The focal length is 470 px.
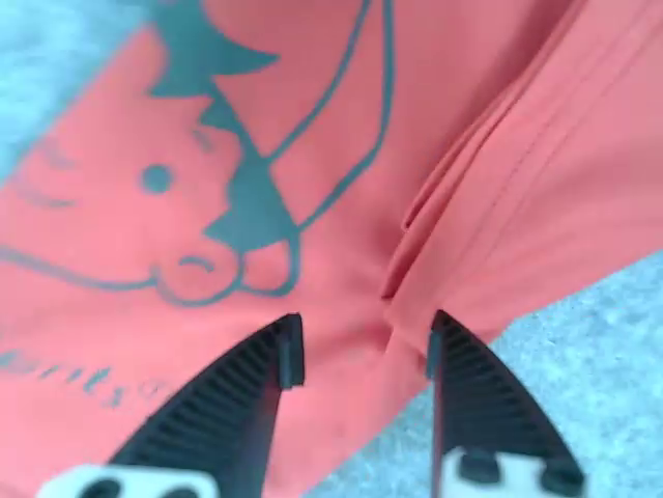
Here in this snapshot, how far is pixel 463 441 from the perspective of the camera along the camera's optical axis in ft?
0.272

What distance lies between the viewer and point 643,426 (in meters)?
0.187

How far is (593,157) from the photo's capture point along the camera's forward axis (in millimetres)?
136

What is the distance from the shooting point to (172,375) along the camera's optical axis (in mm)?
173

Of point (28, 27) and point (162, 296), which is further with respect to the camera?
point (162, 296)

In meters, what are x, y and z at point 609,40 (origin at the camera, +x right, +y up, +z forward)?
(0.075, 0.056, 0.125)

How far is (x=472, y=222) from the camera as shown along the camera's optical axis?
0.137m

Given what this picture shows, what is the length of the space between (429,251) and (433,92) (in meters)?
0.046

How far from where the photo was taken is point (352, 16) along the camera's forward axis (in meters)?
0.122

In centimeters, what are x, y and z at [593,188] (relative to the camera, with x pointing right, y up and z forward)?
(7.8, 1.8, 13.9)

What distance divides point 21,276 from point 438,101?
144 millimetres

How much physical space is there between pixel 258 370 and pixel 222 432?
0.020 meters

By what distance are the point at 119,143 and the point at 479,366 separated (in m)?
0.115

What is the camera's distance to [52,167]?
140mm

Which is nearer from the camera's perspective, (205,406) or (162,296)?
(205,406)

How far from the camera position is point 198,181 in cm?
14.1

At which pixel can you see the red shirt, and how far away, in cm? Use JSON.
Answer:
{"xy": [497, 156], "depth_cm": 13.8}

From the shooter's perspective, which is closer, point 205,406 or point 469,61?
point 205,406
